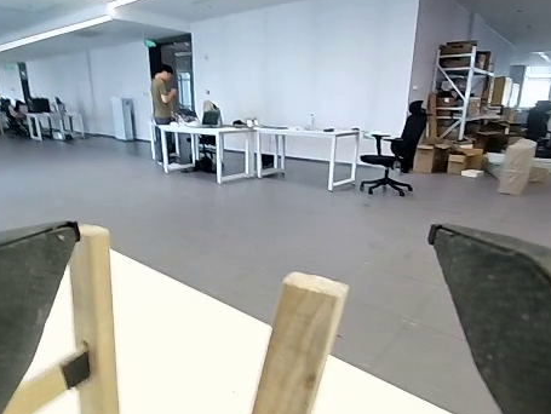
nearer to lens (the spot at (11, 254) / the spot at (451, 256))	the spot at (11, 254)
nearer to lens (the spot at (546, 374) / the spot at (443, 242))	the spot at (546, 374)
nearer to lens (the spot at (533, 350) / the spot at (57, 242))	the spot at (533, 350)
point-to-point distance the spot at (533, 350)–the spot at (436, 228)	0.039 m
sensor-to-spot at (436, 228) distance	0.100 m
estimated 3D distance, the spot at (57, 242) to the spot at (451, 256)	0.095 m
spatial distance the spot at (546, 374) to the spot at (443, 242)	0.038 m
